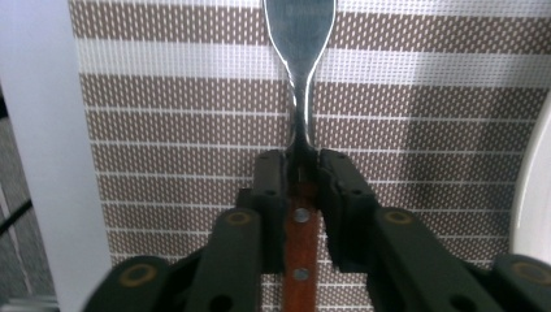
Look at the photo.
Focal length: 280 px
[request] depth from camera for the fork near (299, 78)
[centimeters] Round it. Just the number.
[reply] 10
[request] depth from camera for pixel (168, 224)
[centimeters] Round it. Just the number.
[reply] 12
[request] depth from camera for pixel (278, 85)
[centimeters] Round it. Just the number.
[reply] 10
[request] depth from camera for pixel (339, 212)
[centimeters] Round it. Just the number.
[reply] 7
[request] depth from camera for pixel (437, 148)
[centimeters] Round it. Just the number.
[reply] 11
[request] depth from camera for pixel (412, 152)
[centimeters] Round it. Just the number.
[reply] 11
